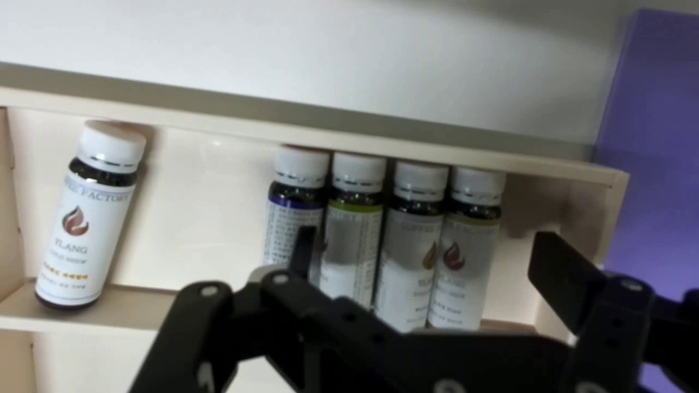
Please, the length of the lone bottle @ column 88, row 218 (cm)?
It measures roughly 7.9 cm.

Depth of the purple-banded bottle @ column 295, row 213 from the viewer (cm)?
About 16.3 cm from the camera.

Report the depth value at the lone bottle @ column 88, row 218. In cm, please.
That's 16.1 cm.

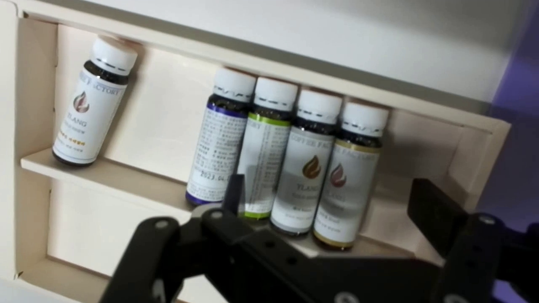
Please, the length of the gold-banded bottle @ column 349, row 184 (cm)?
It measures roughly 8.0 cm.

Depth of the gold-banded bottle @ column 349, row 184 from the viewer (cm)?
About 16.6 cm from the camera.

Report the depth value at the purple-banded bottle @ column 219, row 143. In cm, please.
That's 17.0 cm.

